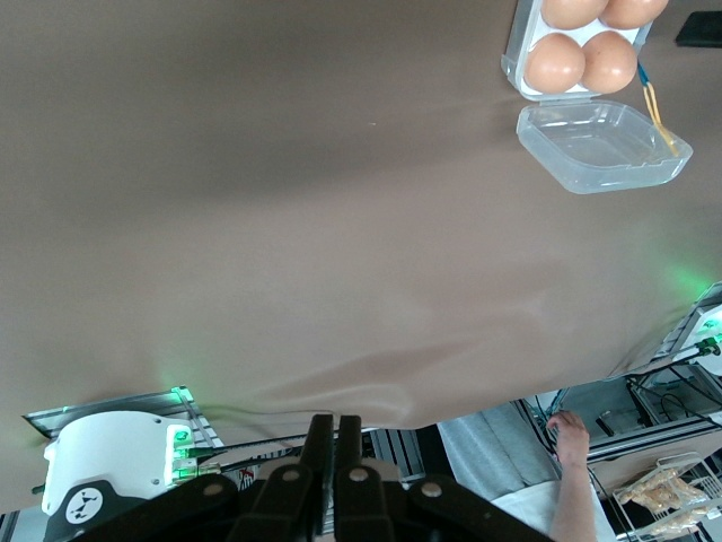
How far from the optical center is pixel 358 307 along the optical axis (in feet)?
1.791

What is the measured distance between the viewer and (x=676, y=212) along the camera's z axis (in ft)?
1.843

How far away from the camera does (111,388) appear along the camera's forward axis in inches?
21.44

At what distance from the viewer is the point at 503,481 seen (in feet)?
3.731

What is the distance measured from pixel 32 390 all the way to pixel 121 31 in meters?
0.439

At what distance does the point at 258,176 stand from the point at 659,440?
1.599 metres

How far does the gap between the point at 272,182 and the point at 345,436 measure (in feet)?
0.977

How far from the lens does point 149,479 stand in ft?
1.791

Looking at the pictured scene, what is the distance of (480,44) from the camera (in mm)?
352

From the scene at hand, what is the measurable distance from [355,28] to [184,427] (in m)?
0.559

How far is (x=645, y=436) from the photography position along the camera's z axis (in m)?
1.420

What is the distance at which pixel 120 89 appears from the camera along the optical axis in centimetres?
31.4

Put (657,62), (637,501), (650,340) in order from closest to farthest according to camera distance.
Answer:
(657,62) < (650,340) < (637,501)

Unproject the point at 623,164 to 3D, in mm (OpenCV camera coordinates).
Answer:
(181, -78, 303)

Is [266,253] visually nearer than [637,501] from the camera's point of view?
Yes

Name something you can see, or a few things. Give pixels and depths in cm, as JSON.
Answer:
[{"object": "box", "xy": [512, 68], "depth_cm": 34.7}]

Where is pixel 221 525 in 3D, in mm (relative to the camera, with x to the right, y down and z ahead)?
(-35, 61, 106)

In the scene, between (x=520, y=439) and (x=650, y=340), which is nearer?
(x=650, y=340)
